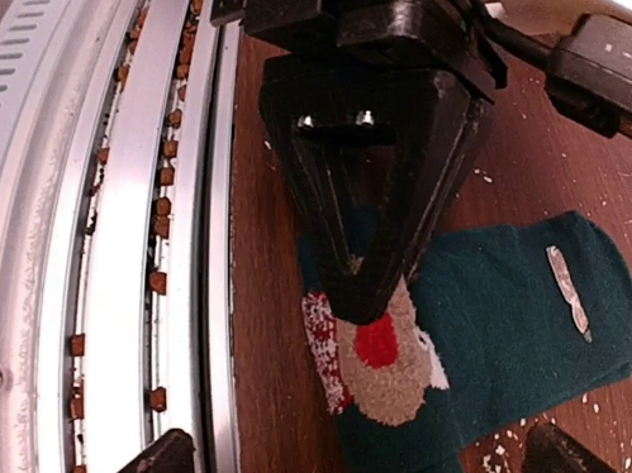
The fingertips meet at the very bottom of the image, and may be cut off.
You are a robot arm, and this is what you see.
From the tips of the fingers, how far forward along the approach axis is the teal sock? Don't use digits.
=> seven centimetres
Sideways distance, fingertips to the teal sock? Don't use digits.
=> right: six centimetres
